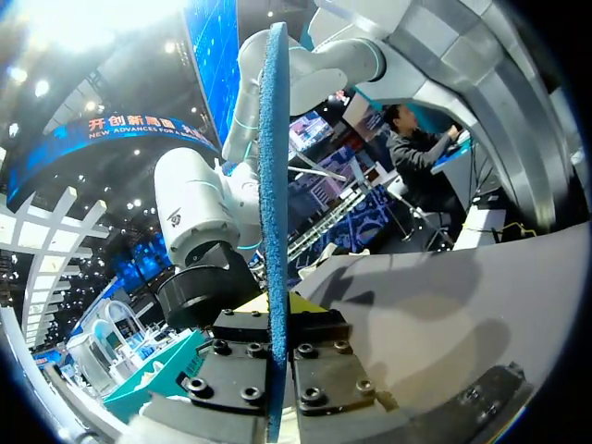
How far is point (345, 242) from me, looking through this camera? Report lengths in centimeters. Maybe 236.0 centimeters.
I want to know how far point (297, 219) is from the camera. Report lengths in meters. 2.509 meters, roughly.
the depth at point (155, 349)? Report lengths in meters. The depth is 3.327 meters.
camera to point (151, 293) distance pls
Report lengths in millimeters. Estimated at 4860 millimeters.
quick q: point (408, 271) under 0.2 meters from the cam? No.
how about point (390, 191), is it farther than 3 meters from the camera No.
